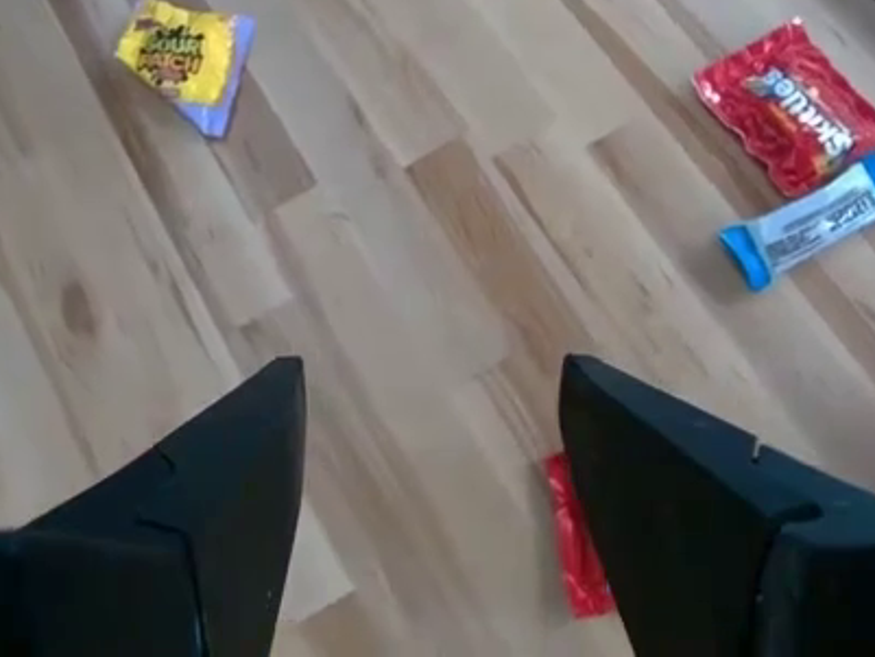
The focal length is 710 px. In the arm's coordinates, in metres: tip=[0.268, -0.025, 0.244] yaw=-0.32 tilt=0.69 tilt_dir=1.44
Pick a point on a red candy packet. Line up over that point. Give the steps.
Red candy packet: at (777, 92)
Where the gripper would land: (476, 459)
Offset right in the picture ~ 0.166 m
Offset up in the picture ~ 0.186 m
Picture right, in the arm's axes = (cos(yaw), sin(yaw)) = (cos(-0.32), sin(-0.32)) = (0.949, -0.315)
Picture up, in the arm's axes = (-sin(yaw), cos(yaw)) = (0.315, 0.949)
Move = offset right * picture right + offset up * picture up = 0.166 * (0.949, -0.315) + 0.186 * (0.315, 0.949) = (0.216, 0.124) m
New position = tip + move = (0.268, -0.025) + (0.216, 0.124) = (0.484, 0.099) m
Distance to move = sqrt(0.216**2 + 0.124**2) = 0.249 m
Lined up before moving (within 0.02 m)? 0.249 >= 0.02, so no
